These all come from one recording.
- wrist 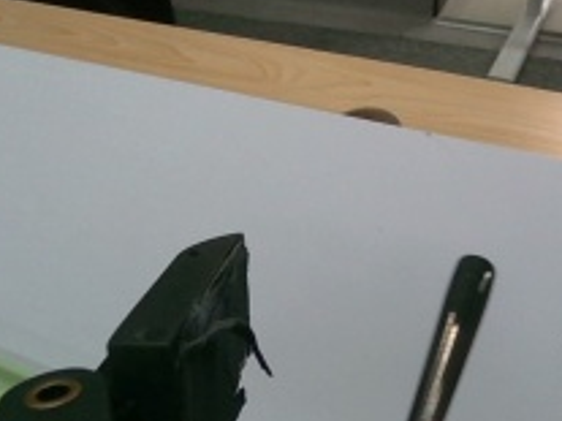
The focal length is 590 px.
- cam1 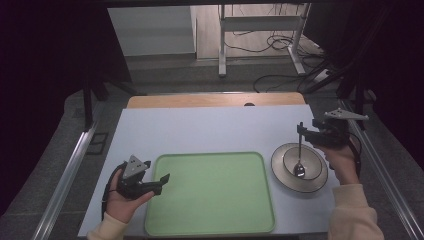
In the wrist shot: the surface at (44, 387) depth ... 7.1 centimeters.
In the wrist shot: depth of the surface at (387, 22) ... 172.5 centimeters.
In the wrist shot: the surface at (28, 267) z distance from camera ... 34.3 centimeters.
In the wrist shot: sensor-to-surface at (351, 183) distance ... 35.1 centimeters.
